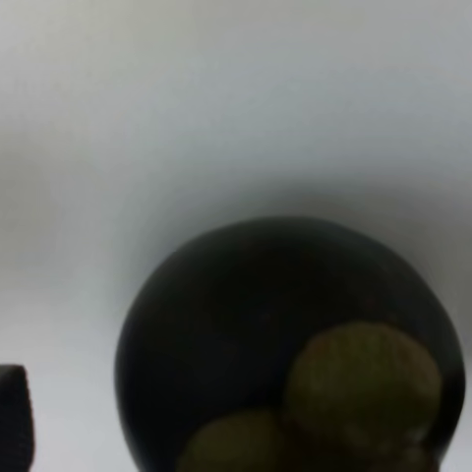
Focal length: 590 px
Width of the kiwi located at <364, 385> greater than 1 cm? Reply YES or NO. YES.
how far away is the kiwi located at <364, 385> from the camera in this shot Approx. 8.4 cm.
